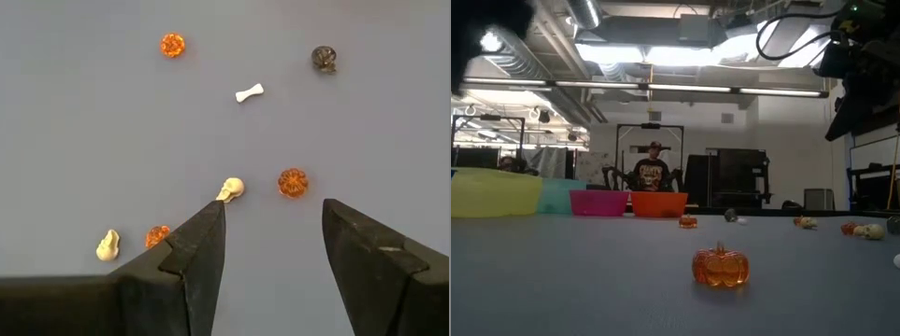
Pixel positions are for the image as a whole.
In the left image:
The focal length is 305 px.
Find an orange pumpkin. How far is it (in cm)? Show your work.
Pixel: (292, 182)
Opposite edges: (277, 183), (308, 183)
Span in pixels = 308 - 277 = 31 px
Actual span ≈ 2.3 cm
Depth = focal length × actual span / span in pixels = 305 × 2.3 / 31 = 22.6 cm
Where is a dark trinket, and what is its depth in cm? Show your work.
Pixel: (324, 58)
Opposite edges: (311, 60), (335, 60)
Span in pixels = 335 - 311 = 24 px
Actual span ≈ 2.0 cm
Depth = focal length × actual span / span in pixels = 305 × 2.0 / 24 = 25.4 cm
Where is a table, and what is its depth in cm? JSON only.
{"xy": [432, 122], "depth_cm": 23.7}
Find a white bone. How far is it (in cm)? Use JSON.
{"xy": [248, 93], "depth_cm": 26.8}
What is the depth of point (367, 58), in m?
0.26
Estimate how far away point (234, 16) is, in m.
0.30
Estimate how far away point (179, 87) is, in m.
0.29
